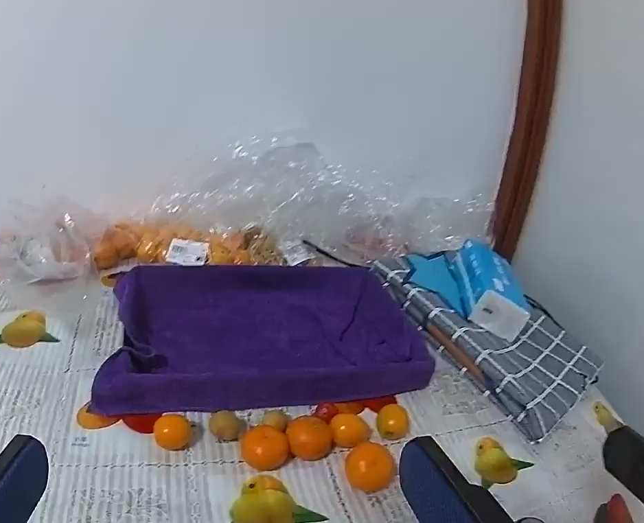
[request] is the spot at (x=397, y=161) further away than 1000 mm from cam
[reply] No
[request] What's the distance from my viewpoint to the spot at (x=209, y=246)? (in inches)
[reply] Approximately 23.3 in
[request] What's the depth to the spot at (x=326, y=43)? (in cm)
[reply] Approximately 62.0 cm
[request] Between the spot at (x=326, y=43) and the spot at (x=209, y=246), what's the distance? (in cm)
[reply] Approximately 37.8 cm
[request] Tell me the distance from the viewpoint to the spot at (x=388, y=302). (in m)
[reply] Approximately 0.548 m
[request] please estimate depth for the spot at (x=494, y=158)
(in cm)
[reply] Approximately 82.0 cm
